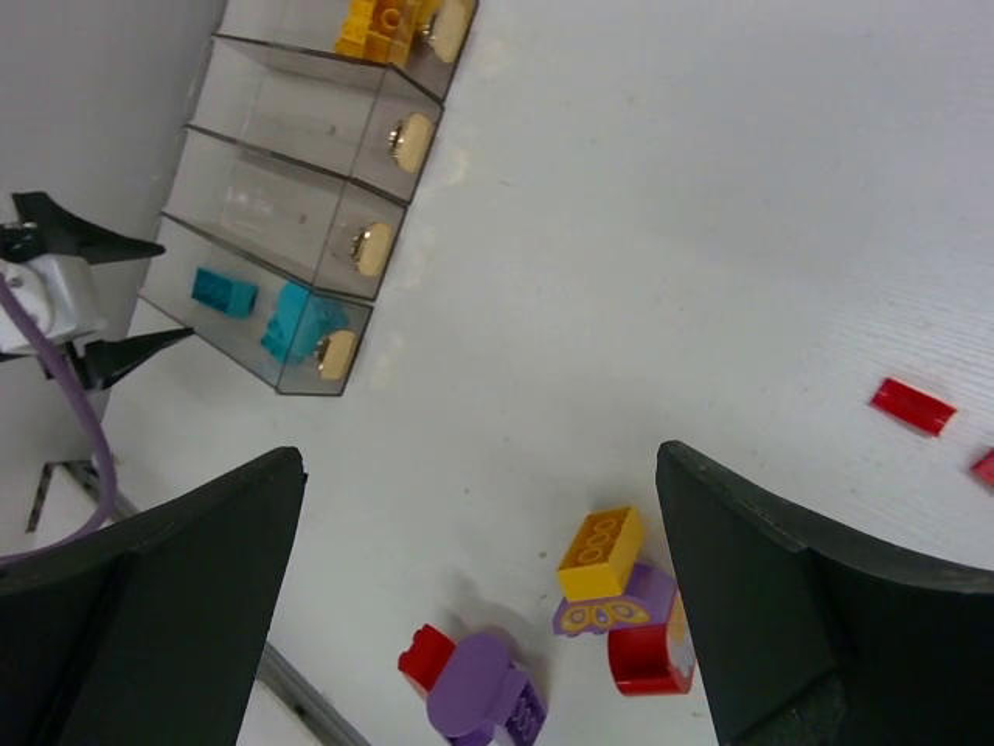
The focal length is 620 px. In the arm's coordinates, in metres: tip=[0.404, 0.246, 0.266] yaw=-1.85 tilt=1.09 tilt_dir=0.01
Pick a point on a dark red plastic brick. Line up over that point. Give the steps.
Dark red plastic brick: pixel (920, 411)
Spot straight below the gripper: (697, 458)
Gap right in the image ≈ 0.109 m
Gap up in the image ≈ 0.020 m
Image right, in the arm's axes = (cos(yaw), sin(yaw)) = (cos(-1.85), sin(-1.85)) = (-0.276, -0.961)
Image up, in the arm's axes = (-sin(yaw), cos(yaw)) = (0.961, -0.276)
Move = gap right * image right + gap up * image up = 0.109 * (-0.276, -0.961) + 0.020 * (0.961, -0.276) = (-0.011, -0.110) m
Goal = tip + move = (0.404, 0.246) + (-0.011, -0.110) = (0.393, 0.136) m
Length of the move = sqrt((-0.011)^2 + (-0.110)^2) = 0.111 m
Lined up to begin with (within 0.02 m)? 0.111 >= 0.02, so no
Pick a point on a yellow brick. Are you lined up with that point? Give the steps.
Yellow brick: pixel (595, 571)
Spot straight below the gripper: (697, 458)
Gap right in the image ≈ -0.042 m
Gap up in the image ≈ -0.057 m
Image right, in the arm's axes = (cos(yaw), sin(yaw)) = (cos(-1.85), sin(-1.85)) = (-0.276, -0.961)
Image up, in the arm's axes = (-sin(yaw), cos(yaw)) = (0.961, -0.276)
Move = gap right * image right + gap up * image up = -0.042 * (-0.276, -0.961) + (-0.057) * (0.961, -0.276) = (-0.043, 0.056) m
Goal = tip + move = (0.404, 0.246) + (-0.043, 0.056) = (0.361, 0.302) m
Length of the move = sqrt((-0.043)^2 + 0.056^2) = 0.071 m
Lined up (within 0.02 m)? 0.071 >= 0.02, so no
